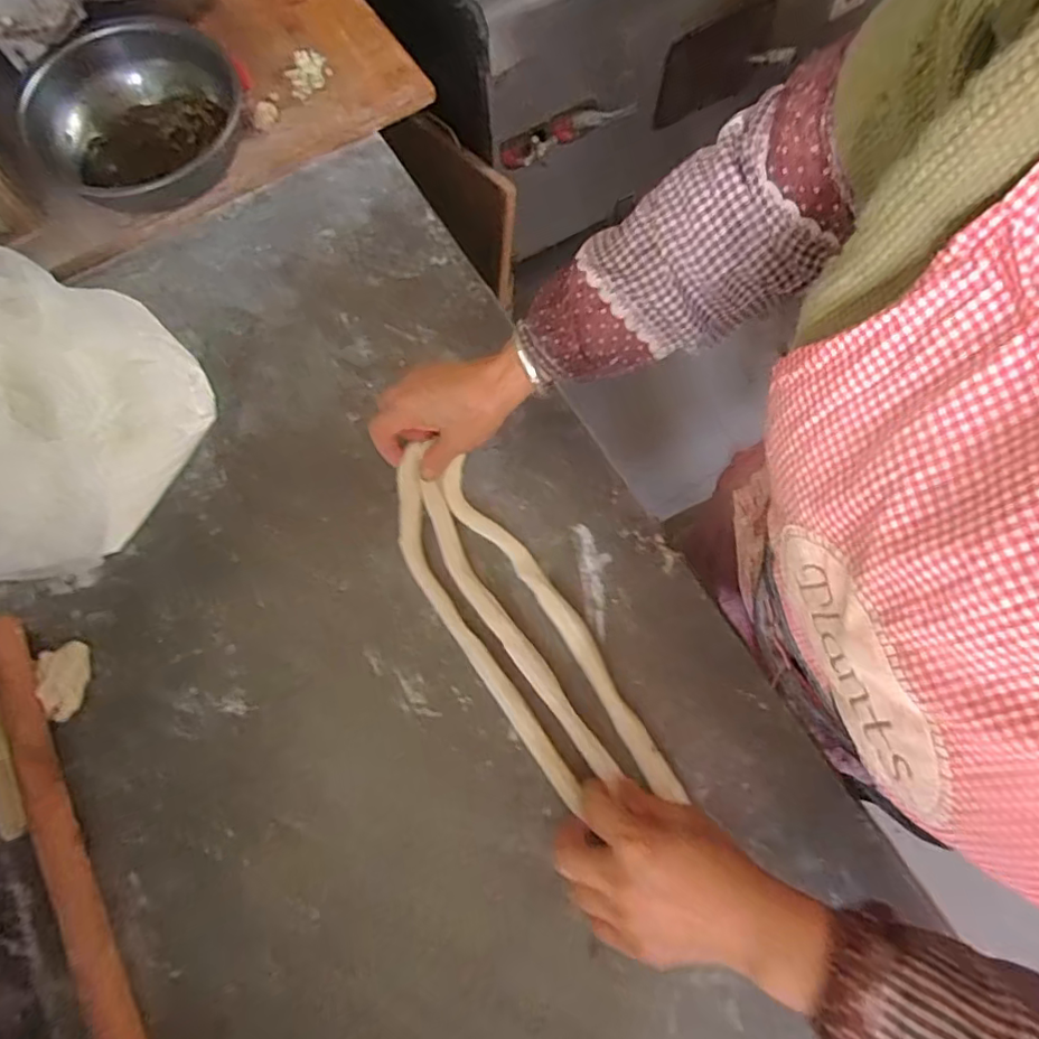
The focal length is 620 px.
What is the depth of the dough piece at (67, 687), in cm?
52.8
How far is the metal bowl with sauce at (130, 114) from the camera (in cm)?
66.2
